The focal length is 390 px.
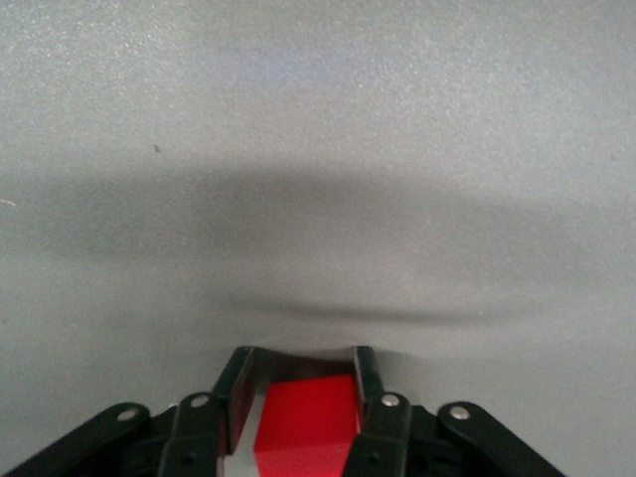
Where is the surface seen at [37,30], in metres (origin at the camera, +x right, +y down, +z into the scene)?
(-0.094, -0.069, 0.126)

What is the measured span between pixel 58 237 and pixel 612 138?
20.3 centimetres

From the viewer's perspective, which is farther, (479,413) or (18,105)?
(18,105)

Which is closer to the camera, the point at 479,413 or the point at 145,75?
the point at 479,413

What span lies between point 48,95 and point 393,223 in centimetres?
12.8

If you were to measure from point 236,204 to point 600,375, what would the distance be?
0.522ft

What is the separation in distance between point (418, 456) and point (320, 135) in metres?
0.103

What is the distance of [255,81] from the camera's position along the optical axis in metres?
0.128

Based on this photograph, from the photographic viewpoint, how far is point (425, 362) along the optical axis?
6.03 inches

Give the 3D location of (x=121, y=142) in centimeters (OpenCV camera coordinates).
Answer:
(-7.0, -3.4, 13.4)

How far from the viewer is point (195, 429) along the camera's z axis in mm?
101

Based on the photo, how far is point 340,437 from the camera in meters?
0.124

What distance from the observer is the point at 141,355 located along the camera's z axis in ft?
0.510

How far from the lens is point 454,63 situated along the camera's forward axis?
12.6 cm

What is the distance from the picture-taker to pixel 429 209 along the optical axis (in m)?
0.138

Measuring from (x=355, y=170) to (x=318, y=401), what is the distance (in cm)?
8.5

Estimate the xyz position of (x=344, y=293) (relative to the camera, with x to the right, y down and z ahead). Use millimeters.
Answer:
(9, 20, 146)

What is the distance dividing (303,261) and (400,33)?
0.084 m

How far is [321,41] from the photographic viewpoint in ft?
0.409

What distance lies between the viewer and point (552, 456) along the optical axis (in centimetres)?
16.4
